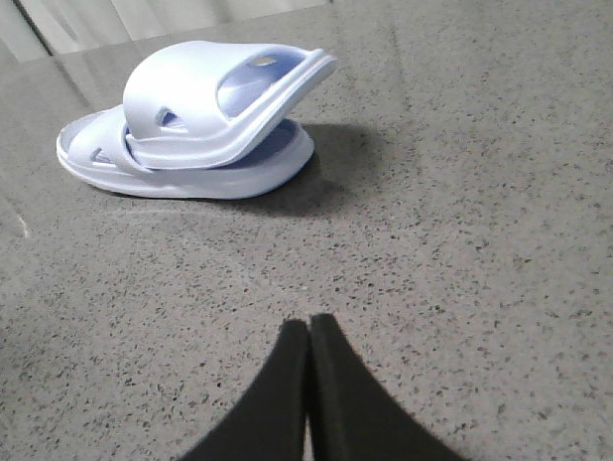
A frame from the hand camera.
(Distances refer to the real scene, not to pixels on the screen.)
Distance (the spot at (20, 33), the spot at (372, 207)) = 0.924 meters
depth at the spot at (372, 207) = 0.286 meters
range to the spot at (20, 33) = 0.916 meters
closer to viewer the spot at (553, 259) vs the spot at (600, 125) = the spot at (553, 259)
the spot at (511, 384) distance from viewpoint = 0.184 meters
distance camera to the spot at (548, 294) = 0.207 meters
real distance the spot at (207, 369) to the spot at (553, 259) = 0.168 meters
